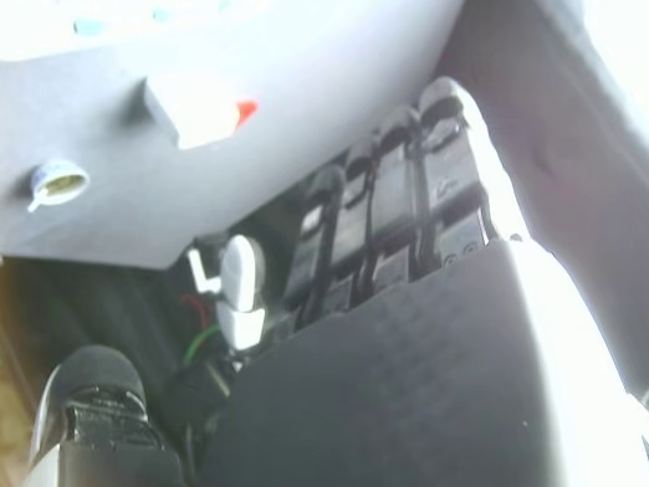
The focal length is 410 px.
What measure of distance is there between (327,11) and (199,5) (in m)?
0.185

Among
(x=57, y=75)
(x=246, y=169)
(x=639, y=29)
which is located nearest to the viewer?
(x=57, y=75)

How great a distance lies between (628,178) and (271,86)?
454 millimetres

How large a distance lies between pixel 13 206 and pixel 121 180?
9.9 cm

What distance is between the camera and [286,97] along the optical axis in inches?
19.07

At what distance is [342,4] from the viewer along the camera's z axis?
392 millimetres

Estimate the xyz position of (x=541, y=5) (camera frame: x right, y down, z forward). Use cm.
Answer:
(26.4, -29.1, 49.4)

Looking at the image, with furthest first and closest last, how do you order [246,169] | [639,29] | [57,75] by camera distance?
[246,169] → [639,29] → [57,75]

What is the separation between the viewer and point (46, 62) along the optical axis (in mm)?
253

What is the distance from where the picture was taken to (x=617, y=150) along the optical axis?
50.8 cm

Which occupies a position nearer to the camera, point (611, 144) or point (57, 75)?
point (57, 75)

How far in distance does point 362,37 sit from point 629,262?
0.446m

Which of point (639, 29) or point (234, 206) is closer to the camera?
point (639, 29)

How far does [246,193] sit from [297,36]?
0.339 m

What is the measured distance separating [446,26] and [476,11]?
0.145ft

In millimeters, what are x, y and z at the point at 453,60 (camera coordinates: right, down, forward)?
(212, -302, 673)

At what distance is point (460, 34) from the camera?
631 millimetres

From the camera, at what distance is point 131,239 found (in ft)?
1.848

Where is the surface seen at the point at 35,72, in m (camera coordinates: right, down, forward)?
(-0.181, -0.107, 0.254)

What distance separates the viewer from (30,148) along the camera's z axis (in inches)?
12.11

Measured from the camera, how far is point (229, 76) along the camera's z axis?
0.384m

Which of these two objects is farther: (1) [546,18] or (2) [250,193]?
(2) [250,193]

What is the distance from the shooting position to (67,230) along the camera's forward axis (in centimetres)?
44.3
